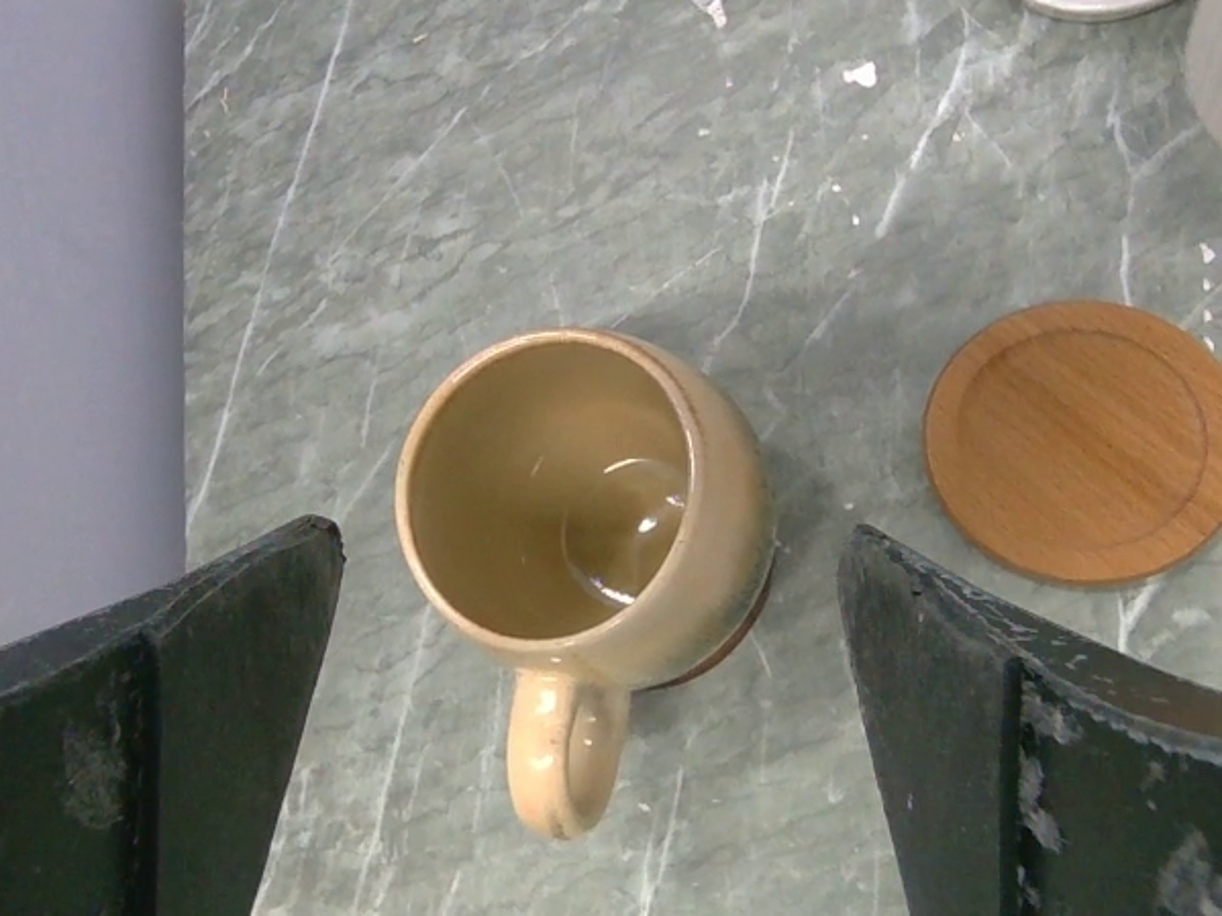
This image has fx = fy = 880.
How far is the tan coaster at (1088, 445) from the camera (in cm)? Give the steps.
True size ≈ 8.8 cm
Edges: (1087, 302), (1087, 582)
Size in the image = 582 - 302 = 280 px
Distance = focal length × true size / size in the image = 880 × 8.8 / 280 = 27.7 cm
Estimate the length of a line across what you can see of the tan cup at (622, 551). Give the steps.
True size ≈ 8.8 cm
Edges: (455, 625), (765, 489)
Size in the image = √((765 - 455)² + (625 - 489)²) = 339 px
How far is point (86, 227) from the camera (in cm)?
41.5
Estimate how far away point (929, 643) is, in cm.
10.5
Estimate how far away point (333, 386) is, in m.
0.377
